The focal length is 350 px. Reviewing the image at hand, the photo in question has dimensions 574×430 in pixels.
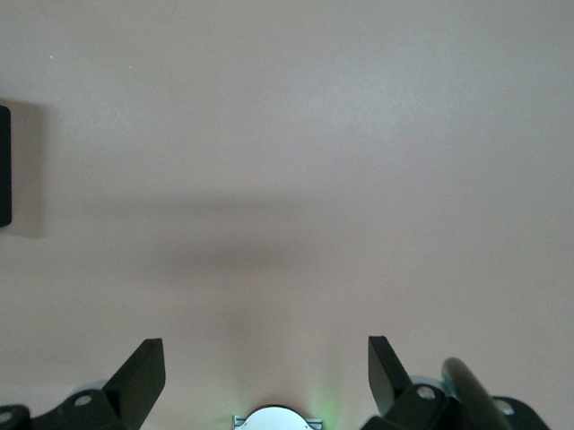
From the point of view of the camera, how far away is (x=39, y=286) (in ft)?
2.28

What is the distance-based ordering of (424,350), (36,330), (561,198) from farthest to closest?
(36,330), (424,350), (561,198)

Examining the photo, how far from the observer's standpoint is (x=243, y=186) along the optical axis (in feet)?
2.05

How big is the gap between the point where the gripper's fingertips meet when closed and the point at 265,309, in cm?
52.3

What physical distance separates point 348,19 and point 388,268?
432 mm

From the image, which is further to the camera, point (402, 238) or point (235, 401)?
point (235, 401)

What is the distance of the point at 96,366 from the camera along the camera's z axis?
2.377 ft

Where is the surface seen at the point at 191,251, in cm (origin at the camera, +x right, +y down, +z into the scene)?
(-18.5, 6.6, 65.7)

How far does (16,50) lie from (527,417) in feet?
2.69

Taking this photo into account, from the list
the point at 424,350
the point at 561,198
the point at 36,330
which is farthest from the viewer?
the point at 36,330

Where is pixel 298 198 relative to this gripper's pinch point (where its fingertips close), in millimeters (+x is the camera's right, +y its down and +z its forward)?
(27, -92, 460)

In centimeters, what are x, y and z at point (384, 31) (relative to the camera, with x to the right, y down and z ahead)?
(15.4, -30.0, 55.9)

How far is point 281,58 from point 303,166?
183mm

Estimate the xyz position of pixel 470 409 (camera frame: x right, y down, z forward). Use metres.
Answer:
(0.054, 0.057, 0.102)

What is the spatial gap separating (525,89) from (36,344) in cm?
104.7

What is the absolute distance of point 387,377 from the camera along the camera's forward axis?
0.383 ft

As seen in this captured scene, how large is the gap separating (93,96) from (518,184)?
760 millimetres

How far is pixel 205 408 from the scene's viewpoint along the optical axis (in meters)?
0.73

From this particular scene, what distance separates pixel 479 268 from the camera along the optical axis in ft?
2.06

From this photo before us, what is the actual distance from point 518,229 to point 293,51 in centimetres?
49.9

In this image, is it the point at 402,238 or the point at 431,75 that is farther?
the point at 402,238

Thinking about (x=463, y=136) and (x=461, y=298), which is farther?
(x=461, y=298)

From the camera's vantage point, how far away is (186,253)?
0.66 metres

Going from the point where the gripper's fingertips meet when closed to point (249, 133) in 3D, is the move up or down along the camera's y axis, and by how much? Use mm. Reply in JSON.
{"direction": "up", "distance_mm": 204}

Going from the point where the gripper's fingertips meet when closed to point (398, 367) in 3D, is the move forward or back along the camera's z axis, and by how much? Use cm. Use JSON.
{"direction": "back", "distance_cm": 4.4}

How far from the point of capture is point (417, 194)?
1.997 feet

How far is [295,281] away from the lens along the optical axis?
65.6 cm
